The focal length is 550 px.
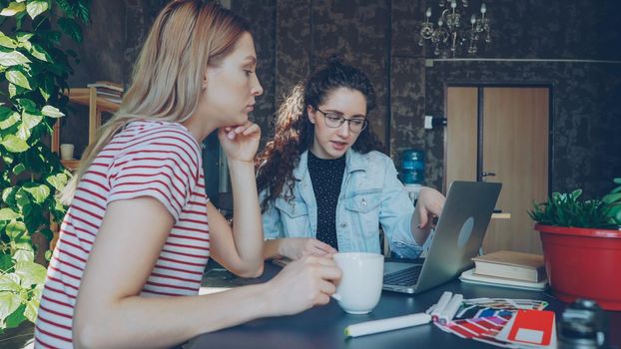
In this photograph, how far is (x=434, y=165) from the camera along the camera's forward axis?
273 inches

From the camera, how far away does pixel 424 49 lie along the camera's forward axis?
6516mm

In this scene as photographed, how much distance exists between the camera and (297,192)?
2061mm

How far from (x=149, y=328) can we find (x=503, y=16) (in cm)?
704

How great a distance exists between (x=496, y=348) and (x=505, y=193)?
262 inches

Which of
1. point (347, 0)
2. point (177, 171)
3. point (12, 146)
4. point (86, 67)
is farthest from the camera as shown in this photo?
point (347, 0)

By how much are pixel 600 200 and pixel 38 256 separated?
287 centimetres

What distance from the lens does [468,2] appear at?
685 centimetres

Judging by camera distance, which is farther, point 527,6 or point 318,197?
point 527,6

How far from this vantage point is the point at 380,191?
2.08 m

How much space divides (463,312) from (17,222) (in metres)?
1.72

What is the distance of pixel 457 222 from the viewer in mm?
1086

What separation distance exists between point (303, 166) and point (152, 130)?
1.23m

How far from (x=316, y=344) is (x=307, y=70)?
5924 mm

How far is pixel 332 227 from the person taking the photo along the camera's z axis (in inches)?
80.7

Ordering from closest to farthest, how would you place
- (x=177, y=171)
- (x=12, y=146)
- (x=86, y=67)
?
(x=177, y=171) < (x=12, y=146) < (x=86, y=67)

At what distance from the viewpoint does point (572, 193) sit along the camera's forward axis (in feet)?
3.43

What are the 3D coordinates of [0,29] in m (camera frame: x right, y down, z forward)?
(-1.49, -0.70, 2.63)

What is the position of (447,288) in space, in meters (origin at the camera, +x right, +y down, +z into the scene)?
(0.29, 0.24, 1.16)

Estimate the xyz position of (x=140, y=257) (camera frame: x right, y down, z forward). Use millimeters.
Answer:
(-236, 116, 761)

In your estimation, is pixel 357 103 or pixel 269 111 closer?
pixel 357 103

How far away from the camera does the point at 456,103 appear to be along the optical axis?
6984 mm

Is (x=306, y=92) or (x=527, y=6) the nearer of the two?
(x=306, y=92)
